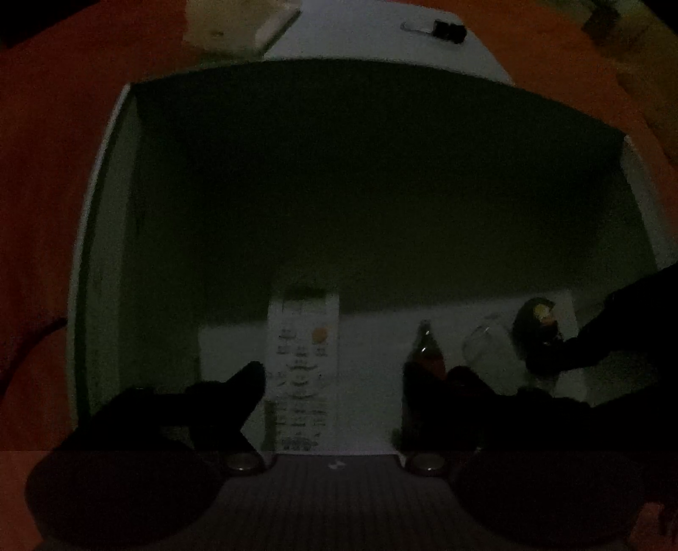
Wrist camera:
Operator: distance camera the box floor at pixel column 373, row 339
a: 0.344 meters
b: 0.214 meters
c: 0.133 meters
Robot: b
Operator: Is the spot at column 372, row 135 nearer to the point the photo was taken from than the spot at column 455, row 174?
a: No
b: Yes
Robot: b
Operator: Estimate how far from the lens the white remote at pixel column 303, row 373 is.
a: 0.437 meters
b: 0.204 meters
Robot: b
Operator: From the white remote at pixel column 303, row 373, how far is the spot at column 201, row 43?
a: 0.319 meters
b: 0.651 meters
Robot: a
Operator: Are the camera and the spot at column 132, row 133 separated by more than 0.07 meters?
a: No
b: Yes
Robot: b
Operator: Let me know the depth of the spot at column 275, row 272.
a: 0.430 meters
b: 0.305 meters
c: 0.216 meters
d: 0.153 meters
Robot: c
